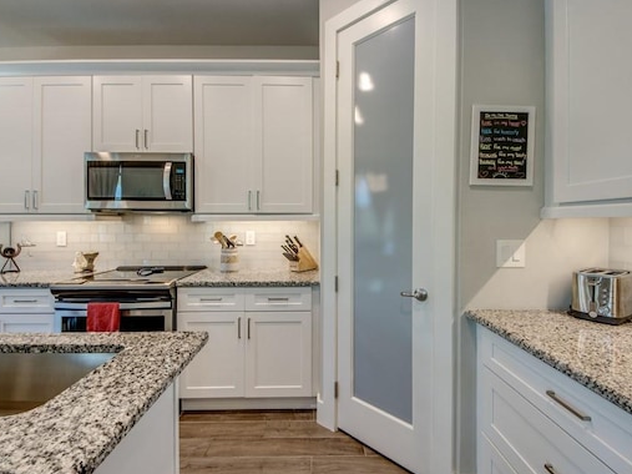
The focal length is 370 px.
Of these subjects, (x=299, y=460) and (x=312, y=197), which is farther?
(x=312, y=197)

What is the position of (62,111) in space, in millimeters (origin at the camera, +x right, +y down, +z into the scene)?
(-1913, -950, 2944)

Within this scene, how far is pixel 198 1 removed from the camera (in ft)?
8.85

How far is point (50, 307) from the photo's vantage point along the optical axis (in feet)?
8.57

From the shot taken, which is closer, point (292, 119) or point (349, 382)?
point (349, 382)

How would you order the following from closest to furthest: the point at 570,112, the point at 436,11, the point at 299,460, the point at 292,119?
1. the point at 570,112
2. the point at 436,11
3. the point at 299,460
4. the point at 292,119

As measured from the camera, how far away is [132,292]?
252 centimetres

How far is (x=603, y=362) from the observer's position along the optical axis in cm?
97

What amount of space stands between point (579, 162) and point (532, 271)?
19.4 inches

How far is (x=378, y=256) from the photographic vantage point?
2.01m

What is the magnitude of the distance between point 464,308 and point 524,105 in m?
0.94

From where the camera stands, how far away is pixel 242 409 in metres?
2.63

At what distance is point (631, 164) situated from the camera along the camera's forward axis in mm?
1142

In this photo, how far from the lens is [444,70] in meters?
1.64

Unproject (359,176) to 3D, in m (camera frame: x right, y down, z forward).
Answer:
(0.26, -0.35, 2.11)

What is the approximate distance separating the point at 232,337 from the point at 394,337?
1.20 m

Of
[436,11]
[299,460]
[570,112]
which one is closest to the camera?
[570,112]

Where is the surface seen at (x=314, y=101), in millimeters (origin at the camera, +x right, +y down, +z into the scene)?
(-1, -1025, 2805)

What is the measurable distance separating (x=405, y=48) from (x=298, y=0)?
1.20m

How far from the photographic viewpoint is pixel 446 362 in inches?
64.1

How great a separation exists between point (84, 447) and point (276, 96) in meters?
2.65

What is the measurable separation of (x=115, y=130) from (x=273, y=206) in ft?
4.37

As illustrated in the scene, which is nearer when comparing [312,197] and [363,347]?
[363,347]
